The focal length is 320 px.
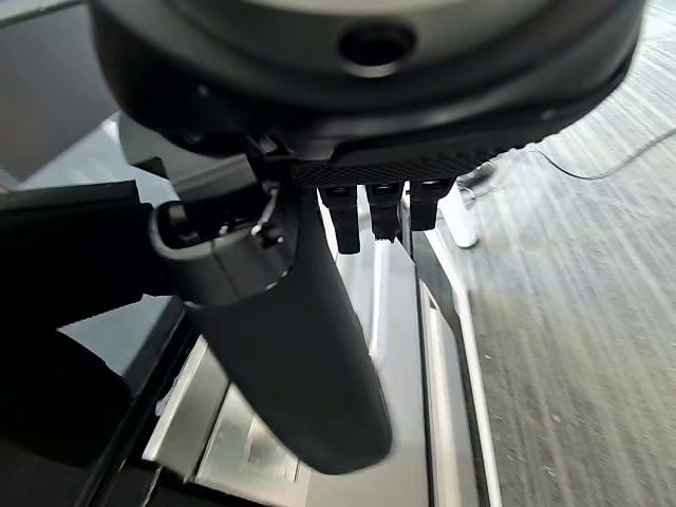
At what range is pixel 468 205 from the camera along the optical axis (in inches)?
41.02

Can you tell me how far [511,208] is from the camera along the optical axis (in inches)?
36.61

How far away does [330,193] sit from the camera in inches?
3.79

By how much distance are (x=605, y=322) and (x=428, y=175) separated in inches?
29.36

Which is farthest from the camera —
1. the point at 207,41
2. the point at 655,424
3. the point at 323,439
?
the point at 655,424

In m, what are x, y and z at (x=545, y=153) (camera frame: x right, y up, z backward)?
(0.650, 0.341, -1.005)

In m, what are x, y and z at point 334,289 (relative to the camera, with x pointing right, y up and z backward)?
(-0.001, -0.007, -0.076)

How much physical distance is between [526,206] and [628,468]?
64.8 centimetres

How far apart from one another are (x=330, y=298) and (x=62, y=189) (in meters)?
0.078

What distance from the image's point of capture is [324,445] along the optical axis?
9.6cm

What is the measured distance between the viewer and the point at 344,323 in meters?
0.080

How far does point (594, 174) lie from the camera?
85.2cm

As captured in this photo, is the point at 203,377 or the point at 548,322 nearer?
the point at 203,377

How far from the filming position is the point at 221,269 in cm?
5.8

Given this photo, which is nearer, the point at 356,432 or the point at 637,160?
the point at 356,432

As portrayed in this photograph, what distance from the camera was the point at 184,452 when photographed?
3.57 inches

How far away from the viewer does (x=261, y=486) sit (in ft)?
0.393

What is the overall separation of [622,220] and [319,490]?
900 millimetres

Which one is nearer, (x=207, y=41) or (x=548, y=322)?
(x=207, y=41)

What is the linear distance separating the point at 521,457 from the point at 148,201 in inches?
26.96

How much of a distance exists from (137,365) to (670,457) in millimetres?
697

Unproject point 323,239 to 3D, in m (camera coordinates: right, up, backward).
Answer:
(-0.004, 0.006, -0.075)

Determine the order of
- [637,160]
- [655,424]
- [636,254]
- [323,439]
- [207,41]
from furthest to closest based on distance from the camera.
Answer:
[637,160] → [636,254] → [655,424] → [323,439] → [207,41]
